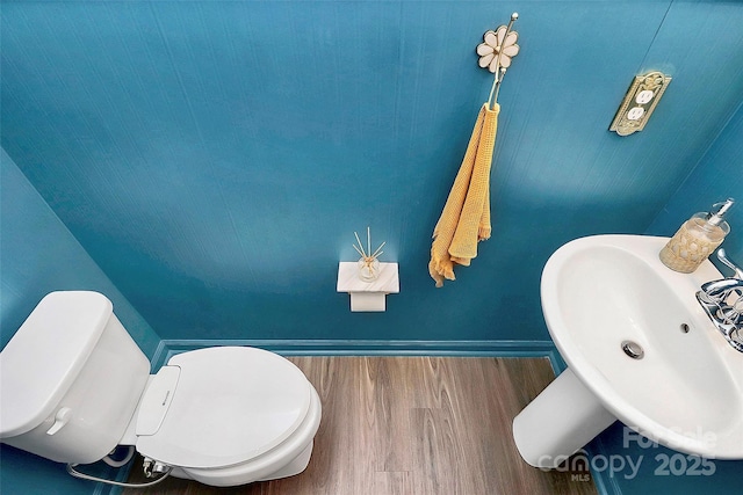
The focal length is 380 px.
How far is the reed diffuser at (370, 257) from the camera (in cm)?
123.0
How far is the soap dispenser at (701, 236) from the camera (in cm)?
90.6
